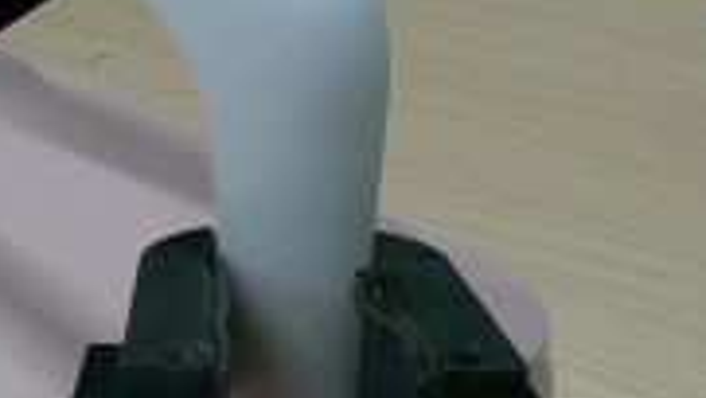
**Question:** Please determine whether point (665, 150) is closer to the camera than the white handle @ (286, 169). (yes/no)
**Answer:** No

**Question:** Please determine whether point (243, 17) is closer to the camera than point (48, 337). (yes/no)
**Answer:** Yes

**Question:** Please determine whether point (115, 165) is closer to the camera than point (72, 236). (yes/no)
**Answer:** No

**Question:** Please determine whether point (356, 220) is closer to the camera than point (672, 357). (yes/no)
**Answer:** Yes

